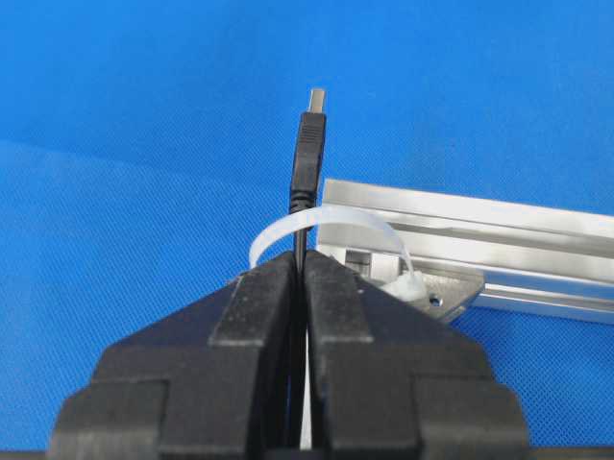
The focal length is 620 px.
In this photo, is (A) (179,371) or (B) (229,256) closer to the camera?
(A) (179,371)

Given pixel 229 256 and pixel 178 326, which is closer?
pixel 178 326

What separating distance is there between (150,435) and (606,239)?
0.518 ft

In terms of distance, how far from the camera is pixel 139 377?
3.21 inches

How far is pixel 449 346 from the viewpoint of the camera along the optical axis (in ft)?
0.297

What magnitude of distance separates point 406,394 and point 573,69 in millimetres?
229

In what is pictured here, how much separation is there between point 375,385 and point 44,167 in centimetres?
18.8

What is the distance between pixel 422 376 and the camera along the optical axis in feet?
0.270

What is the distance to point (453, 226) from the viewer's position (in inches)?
7.49

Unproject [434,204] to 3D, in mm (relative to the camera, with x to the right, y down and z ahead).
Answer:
(39, -8, 192)

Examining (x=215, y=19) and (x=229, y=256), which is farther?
(x=215, y=19)

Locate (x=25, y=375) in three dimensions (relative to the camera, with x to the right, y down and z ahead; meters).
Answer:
(-0.088, 0.045, 0.193)

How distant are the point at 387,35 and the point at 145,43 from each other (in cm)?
10.4

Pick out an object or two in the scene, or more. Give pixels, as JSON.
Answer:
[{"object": "wire", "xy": [307, 157]}]

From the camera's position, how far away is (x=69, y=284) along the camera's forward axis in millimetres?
209

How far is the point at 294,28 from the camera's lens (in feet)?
0.894

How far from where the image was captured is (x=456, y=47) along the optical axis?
0.270m

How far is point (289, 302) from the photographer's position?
135 mm
